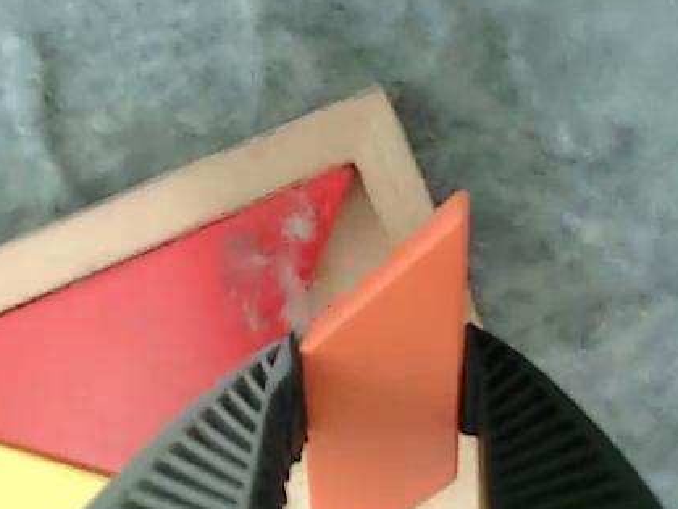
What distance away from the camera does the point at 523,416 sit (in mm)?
102

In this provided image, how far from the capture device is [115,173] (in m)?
0.137

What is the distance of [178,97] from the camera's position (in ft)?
0.444

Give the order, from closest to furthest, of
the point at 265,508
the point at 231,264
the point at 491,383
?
the point at 265,508 < the point at 491,383 < the point at 231,264

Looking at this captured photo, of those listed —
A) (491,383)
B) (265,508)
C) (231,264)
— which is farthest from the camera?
(231,264)

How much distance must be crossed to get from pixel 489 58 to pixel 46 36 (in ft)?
0.259

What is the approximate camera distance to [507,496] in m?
0.088

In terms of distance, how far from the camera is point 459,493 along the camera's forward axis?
149 millimetres

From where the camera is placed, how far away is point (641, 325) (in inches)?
5.75

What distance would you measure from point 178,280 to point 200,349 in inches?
0.52

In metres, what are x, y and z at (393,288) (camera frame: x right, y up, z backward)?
(0.008, -0.005, -0.112)

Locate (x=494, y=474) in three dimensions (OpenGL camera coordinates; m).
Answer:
(0.020, -0.028, -0.092)

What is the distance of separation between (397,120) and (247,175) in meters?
0.028

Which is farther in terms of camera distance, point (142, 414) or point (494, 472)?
point (142, 414)

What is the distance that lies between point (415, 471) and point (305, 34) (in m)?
0.081

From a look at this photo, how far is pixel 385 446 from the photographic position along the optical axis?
0.126 m

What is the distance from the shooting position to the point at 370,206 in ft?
0.438

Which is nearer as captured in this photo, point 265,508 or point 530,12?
point 265,508

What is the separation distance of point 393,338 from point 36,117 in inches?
2.95

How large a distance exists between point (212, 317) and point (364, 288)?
0.033 m

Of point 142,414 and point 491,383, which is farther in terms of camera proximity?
point 142,414

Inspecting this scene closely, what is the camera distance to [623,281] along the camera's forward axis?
0.474 feet

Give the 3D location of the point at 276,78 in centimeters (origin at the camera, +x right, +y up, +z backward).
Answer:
(-1.1, 3.2, -13.5)
